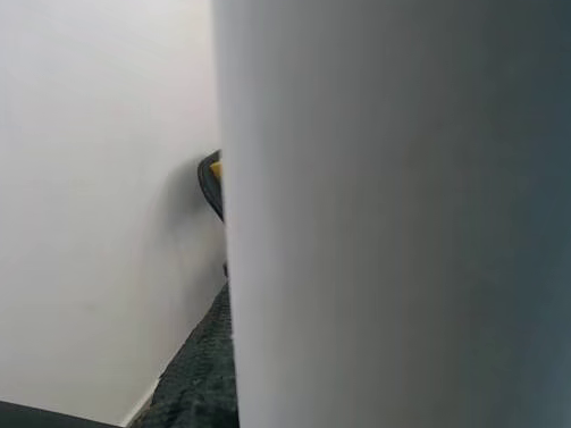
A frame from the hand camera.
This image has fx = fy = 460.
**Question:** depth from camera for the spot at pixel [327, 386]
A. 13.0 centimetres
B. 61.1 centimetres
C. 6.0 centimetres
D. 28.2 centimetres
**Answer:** C

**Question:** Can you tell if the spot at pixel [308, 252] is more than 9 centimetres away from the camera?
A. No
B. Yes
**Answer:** A

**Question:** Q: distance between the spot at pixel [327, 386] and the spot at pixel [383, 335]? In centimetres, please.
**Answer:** 1.1 centimetres

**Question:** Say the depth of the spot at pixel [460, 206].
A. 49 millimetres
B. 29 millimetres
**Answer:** A

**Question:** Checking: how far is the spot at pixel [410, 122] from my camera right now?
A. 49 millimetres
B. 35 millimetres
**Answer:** A

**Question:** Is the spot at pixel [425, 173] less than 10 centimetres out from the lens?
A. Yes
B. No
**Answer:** A

